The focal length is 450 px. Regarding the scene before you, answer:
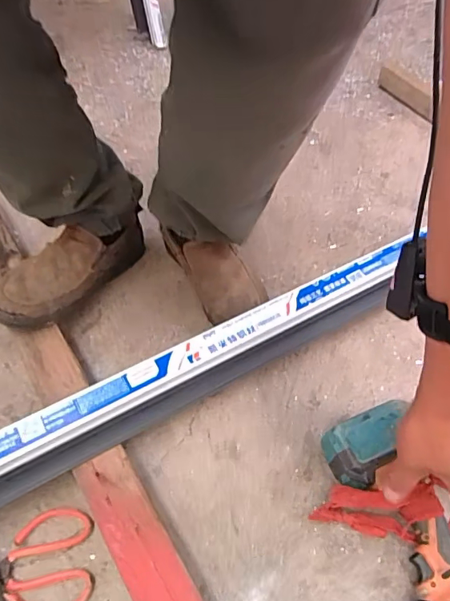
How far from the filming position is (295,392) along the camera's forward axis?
0.61 m

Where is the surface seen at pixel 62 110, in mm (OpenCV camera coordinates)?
(-176, -205, 541)

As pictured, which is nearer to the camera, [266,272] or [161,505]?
[161,505]

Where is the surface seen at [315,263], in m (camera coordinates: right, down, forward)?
(0.154, -0.059, 0.745)

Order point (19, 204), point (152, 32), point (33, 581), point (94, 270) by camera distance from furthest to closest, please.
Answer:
point (152, 32) > point (94, 270) > point (19, 204) > point (33, 581)

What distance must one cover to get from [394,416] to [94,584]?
402 mm

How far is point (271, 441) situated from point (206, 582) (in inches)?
7.19

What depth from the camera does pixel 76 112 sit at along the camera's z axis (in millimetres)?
563

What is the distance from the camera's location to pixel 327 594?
472 mm

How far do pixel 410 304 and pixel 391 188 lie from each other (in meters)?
0.55

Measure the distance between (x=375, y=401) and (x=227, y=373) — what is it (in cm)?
20.7

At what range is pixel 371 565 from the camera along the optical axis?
1.575ft

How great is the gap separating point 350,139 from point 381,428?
0.68 meters

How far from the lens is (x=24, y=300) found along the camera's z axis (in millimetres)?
637

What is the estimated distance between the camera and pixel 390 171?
0.89 m

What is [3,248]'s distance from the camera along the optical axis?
0.77m

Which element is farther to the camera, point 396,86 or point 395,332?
point 396,86

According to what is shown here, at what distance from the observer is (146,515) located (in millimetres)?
507

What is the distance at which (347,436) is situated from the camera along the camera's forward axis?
490 millimetres

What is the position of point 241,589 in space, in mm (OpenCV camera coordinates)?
(20, 337, 492)

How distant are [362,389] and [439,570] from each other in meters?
0.24

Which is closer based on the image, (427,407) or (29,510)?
(427,407)

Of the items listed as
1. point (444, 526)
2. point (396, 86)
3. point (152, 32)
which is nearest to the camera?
point (444, 526)
